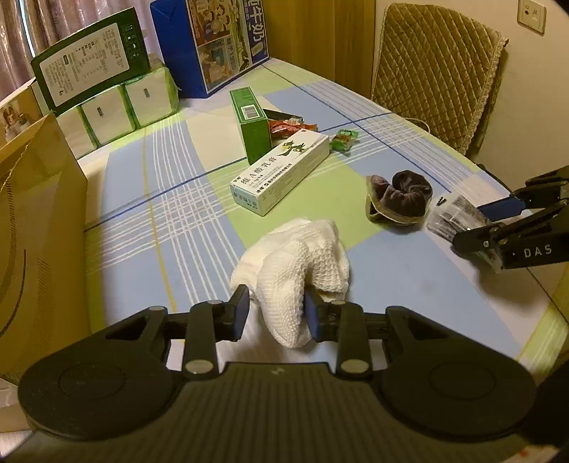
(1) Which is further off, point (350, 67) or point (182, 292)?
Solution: Point (350, 67).
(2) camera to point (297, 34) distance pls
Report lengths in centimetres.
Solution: 64.2 cm.
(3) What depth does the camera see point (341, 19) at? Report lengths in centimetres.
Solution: 66.2 cm.
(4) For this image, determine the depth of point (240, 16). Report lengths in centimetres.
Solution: 44.9 cm.
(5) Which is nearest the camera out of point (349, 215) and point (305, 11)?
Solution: Point (349, 215).
